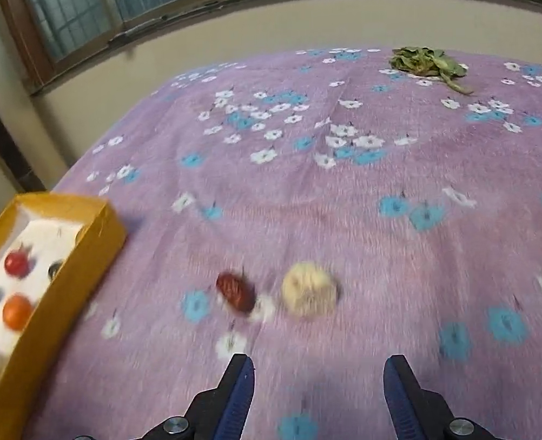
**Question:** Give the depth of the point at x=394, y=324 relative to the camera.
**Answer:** around 0.162 m

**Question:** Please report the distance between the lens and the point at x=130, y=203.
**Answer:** around 0.326 m

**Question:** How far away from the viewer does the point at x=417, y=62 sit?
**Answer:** around 0.397 m

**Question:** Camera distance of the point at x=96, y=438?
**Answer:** around 0.153 m

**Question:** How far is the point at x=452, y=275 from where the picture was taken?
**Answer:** around 0.170 m

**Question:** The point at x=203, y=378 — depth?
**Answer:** around 0.169 m

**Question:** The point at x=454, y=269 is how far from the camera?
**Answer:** around 0.173 m

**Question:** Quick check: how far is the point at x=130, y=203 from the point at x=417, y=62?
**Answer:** around 0.405 m

